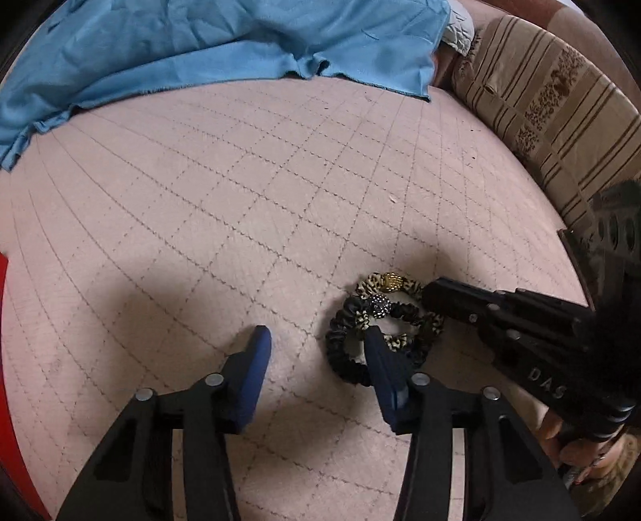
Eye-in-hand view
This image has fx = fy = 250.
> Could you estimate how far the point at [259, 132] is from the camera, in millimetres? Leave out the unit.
197
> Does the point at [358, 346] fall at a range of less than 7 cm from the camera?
No.
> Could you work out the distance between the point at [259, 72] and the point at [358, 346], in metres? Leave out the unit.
0.362
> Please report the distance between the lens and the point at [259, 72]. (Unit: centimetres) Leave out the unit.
26.0
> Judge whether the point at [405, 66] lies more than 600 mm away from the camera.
No.
